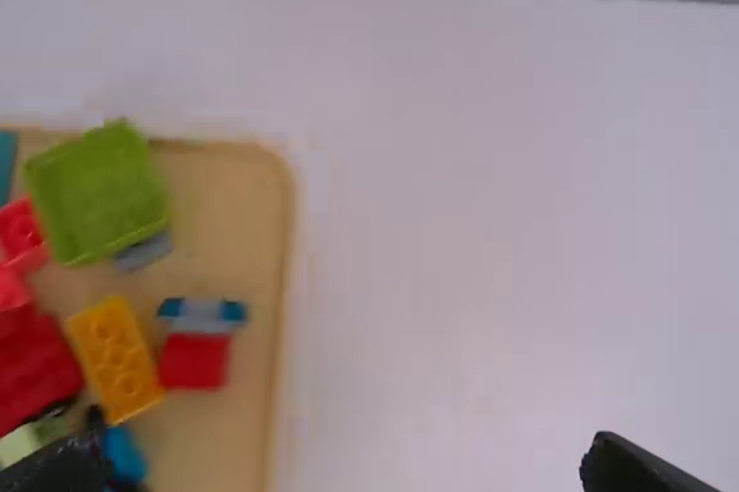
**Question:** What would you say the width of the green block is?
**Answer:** 65 mm

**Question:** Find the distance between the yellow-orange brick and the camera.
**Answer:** 272 mm

